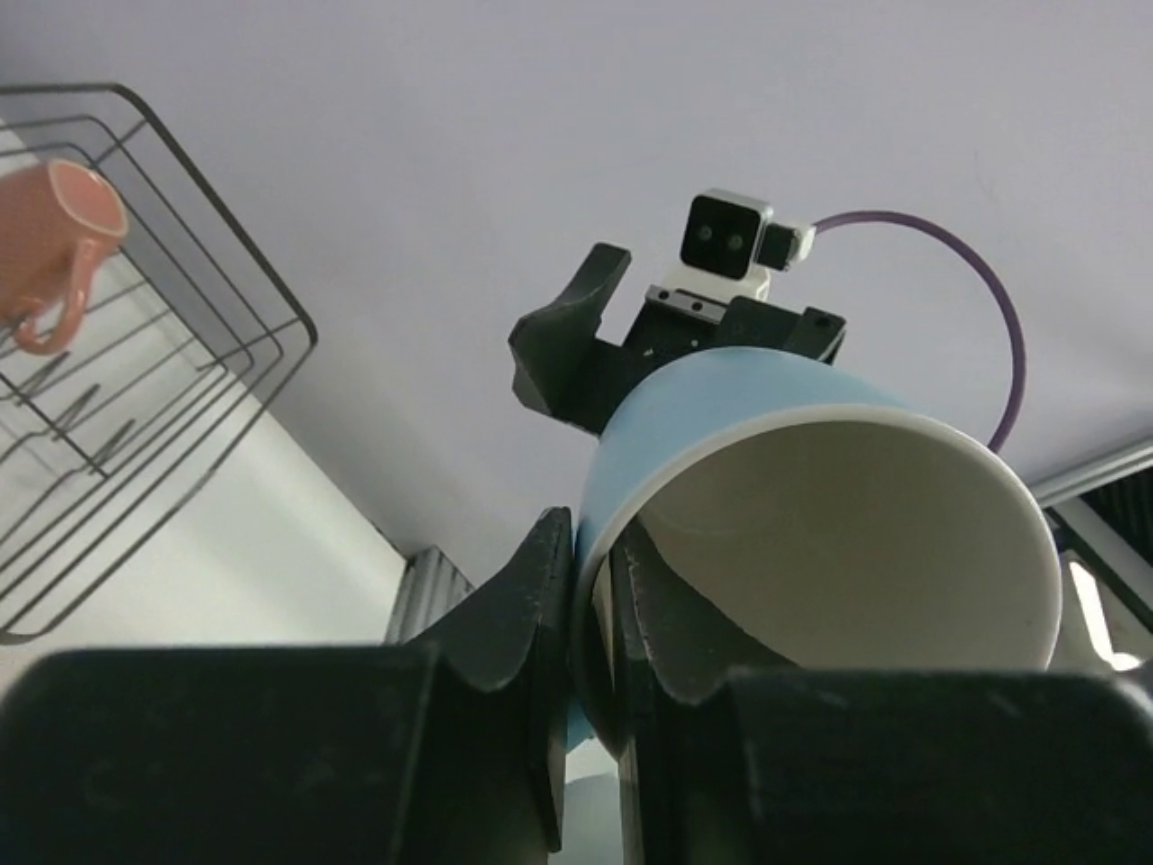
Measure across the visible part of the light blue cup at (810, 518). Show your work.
True size ≈ 7.8 cm
Opposite edges: (577, 553), (1024, 487)
Size in the image = √((1024 − 577)² + (553 − 487)²) = 452 px
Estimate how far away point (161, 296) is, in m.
0.643
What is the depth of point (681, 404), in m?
0.141
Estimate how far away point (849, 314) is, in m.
0.741
